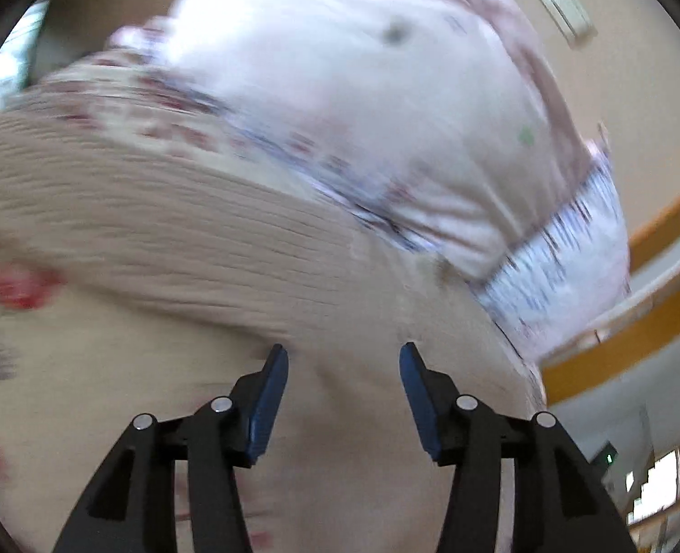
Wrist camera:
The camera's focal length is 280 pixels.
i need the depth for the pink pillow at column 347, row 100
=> 20cm or so.
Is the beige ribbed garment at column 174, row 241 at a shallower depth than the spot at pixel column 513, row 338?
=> Yes.
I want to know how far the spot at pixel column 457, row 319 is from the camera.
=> It's roughly 36cm from the lens.
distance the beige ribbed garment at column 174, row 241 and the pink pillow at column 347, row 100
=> I'd say 17cm.
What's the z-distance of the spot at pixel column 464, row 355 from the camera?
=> That's 32cm.
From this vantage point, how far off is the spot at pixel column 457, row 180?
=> The depth is 25cm.
